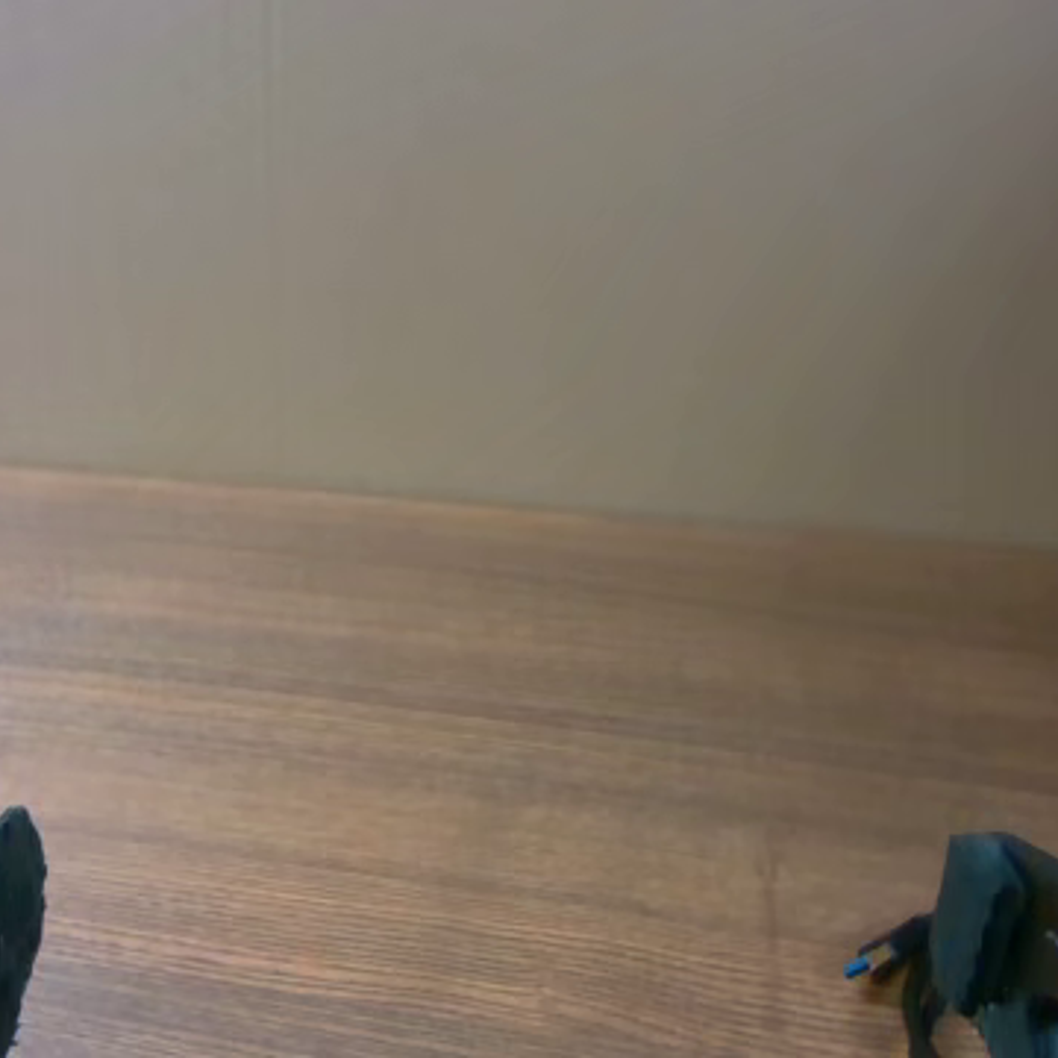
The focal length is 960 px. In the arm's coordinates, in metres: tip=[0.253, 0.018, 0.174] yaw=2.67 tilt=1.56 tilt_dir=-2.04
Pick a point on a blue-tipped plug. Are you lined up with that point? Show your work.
Blue-tipped plug: pixel (897, 944)
Going straight down, the gripper lands: below the image
Gap right in the image ≈ 0.137 m
Gap up in the image ≈ 0.159 m
Image right, in the arm's axes = (cos(yaw), sin(yaw)) = (cos(2.67), sin(2.67)) = (-0.891, 0.454)
Image up, in the arm's axes = (-sin(yaw), cos(yaw)) = (-0.454, -0.891)
Move = gap right * image right + gap up * image up = 0.137 * (-0.891, 0.454) + 0.159 * (-0.454, -0.891) = (-0.194, -0.079) m
Goal = tip + move = (0.253, 0.018) + (-0.194, -0.079) = (0.059, -0.061) m
Distance to move = sqrt((-0.194)^2 + (-0.079)^2) = 0.209 m
Lined up (within 0.02 m)? 0.209 >= 0.02, so no
